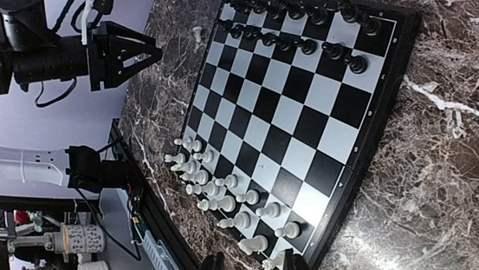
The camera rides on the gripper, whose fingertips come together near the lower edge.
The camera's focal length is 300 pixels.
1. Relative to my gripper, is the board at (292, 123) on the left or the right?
Right for the board at (292, 123).
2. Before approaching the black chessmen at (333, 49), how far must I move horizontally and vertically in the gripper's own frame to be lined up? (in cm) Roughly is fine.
It's 7 centimeters right and 3 centimeters up in the gripper's frame.
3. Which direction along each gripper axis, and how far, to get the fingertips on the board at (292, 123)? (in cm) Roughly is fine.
Using the gripper's own axes, the move from the fingertips to the board at (292, 123) is 4 centimeters right, 4 centimeters down and 19 centimeters forward.
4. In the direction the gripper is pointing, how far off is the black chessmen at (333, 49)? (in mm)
That'd be 184 millimeters.
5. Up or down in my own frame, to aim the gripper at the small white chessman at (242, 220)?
You'd move down.
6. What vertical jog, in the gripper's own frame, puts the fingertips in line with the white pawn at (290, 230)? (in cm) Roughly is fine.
In the gripper frame, the vertical correction needed to align with the white pawn at (290, 230) is 12 centimeters down.
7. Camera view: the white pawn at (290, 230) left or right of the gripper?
From what I can see, right.
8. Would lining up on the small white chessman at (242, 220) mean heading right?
No
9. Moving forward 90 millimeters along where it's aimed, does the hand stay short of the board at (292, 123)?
Yes
